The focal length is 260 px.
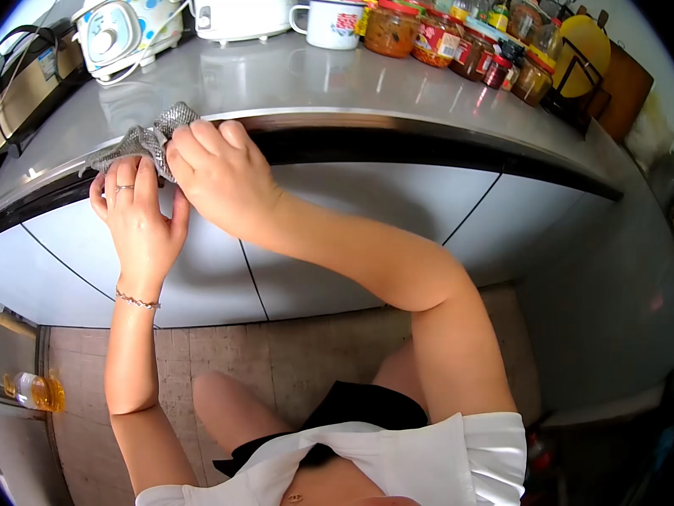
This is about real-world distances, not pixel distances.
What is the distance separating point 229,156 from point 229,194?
2.9 centimetres

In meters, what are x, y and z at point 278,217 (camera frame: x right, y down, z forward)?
(-0.047, -0.029, 0.206)

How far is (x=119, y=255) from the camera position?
0.582 ft

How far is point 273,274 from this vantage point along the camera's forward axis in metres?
0.732

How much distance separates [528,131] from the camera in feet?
1.804

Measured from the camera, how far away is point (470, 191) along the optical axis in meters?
0.411

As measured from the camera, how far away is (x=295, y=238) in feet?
0.708

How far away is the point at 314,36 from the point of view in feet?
1.046

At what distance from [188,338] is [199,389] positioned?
384mm

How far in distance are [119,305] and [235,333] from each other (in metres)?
0.715

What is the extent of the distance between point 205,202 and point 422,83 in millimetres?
455

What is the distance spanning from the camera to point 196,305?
2.138ft

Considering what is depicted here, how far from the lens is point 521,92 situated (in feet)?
1.405

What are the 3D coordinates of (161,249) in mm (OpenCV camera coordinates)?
(-153, -4, 190)

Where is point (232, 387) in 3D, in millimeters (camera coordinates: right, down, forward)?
(-243, 315, 516)

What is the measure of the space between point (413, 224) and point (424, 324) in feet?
0.631

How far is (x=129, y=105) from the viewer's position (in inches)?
11.92

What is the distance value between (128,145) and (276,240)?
0.172 meters
